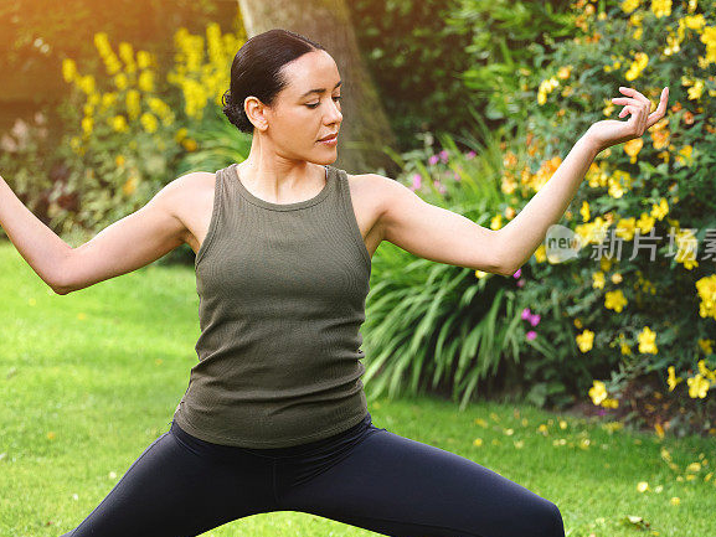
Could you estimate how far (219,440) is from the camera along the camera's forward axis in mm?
2319

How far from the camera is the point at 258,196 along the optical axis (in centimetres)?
240

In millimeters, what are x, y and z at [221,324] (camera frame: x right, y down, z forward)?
(-299, 122, 2331)

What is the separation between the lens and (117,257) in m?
2.40

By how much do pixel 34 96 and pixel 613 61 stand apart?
7.68m

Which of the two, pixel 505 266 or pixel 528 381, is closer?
pixel 505 266

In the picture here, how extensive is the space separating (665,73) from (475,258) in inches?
107

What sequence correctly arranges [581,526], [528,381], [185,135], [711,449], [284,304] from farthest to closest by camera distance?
[185,135], [528,381], [711,449], [581,526], [284,304]

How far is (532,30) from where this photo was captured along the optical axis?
238 inches

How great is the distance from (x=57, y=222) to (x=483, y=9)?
16.8 feet

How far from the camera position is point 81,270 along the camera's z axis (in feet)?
7.77

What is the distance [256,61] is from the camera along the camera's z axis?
2351 millimetres

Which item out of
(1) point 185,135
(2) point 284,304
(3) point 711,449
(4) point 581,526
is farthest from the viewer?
(1) point 185,135

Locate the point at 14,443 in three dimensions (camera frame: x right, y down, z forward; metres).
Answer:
(-1.55, 0.79, 4.77)

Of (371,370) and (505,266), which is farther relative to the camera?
(371,370)

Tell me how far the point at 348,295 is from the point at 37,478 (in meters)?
2.55

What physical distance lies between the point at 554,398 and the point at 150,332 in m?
2.77

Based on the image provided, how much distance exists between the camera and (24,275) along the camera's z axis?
8.35 meters

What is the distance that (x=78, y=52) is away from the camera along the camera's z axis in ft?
34.8

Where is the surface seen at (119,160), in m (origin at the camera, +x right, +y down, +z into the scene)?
(-2.10, -0.95, 9.30)

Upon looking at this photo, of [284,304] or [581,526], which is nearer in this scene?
[284,304]

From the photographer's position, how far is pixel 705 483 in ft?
14.5

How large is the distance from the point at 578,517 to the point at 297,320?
2.22 m
